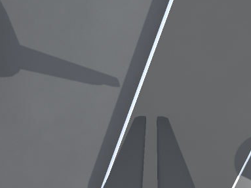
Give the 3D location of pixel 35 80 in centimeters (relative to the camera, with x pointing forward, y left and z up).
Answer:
(14.4, 5.6, 0.8)

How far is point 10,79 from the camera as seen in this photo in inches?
5.80

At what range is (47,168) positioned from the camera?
0.155m

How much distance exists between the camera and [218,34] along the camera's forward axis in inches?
4.14

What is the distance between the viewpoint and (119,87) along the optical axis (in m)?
0.132

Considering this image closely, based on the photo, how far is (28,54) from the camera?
14.1 centimetres

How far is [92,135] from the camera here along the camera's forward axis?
0.143 m

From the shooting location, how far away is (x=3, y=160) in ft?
0.530

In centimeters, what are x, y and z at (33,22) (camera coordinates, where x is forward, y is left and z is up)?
(13.6, 5.5, 4.3)

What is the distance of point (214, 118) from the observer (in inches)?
4.51

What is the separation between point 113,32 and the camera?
0.413ft

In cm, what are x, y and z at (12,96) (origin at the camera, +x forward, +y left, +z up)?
(15.0, 7.3, -0.2)
